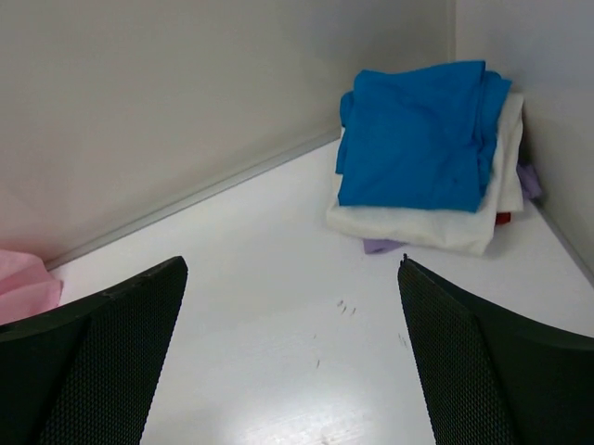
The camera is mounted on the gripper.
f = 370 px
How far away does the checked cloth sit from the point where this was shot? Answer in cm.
I don't see the checked cloth anywhere in the frame.
Where in the image do you see a folded blue tee, and how far from the camera (in cm)?
(418, 130), 46.6 cm
Looking at this photo, what's the depth of the lilac cloth? Answer in cm.
~52.6 cm
How much farther than the white tee at (445, 223) is the point at (76, 208) from the camera? Answer in cm.
~23.8 cm
